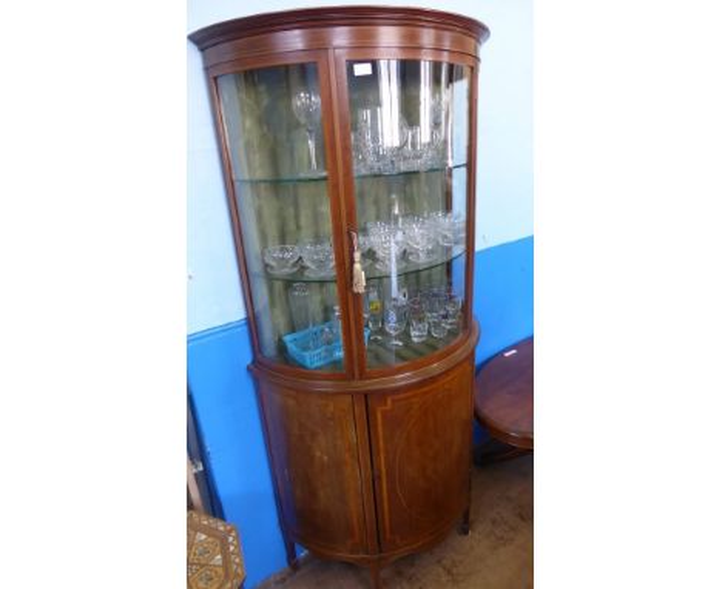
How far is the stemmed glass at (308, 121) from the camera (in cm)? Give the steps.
Edge pixels: (311, 91), (311, 168)
Physical span: about 19.6 cm
Span in the image = 168 - 91 = 77 px
Focal length: about 460 px
Depth = focal length * physical span / span in the image = 460 * 19.6 / 77 = 117.1 cm
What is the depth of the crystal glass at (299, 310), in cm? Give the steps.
Edge pixels: (298, 282), (301, 331)
Physical span: about 15.5 cm
Span in the image = sqrt((301 - 298)^2 + (331 - 282)^2) = 49 px
Depth = focal length * physical span / span in the image = 460 * 15.5 / 49 = 145.5 cm
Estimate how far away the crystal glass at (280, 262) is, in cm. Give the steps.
Edge pixels: (263, 260), (301, 260)
Physical span: about 11.5 cm
Span in the image = 301 - 263 = 38 px
Depth = focal length * physical span / span in the image = 460 * 11.5 / 38 = 139.2 cm
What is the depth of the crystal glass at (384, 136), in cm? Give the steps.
Edge pixels: (379, 106), (379, 173)
Physical span: about 18.5 cm
Span in the image = 173 - 106 = 67 px
Depth = focal length * physical span / span in the image = 460 * 18.5 / 67 = 127.0 cm
